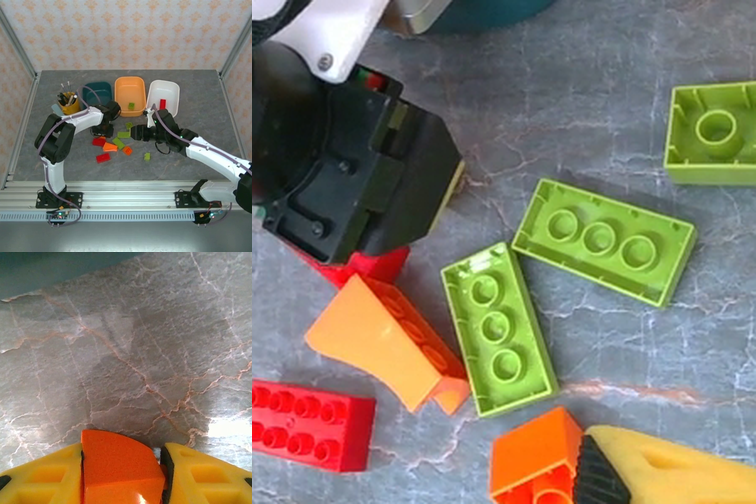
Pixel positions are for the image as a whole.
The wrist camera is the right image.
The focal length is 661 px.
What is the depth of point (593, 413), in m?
0.245
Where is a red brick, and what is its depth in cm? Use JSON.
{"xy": [306, 423], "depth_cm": 29.4}
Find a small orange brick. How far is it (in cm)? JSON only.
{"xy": [546, 477], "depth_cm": 22.3}
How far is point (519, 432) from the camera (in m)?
0.243
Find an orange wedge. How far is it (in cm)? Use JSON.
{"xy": [385, 344], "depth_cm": 26.6}
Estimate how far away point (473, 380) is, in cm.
26.0
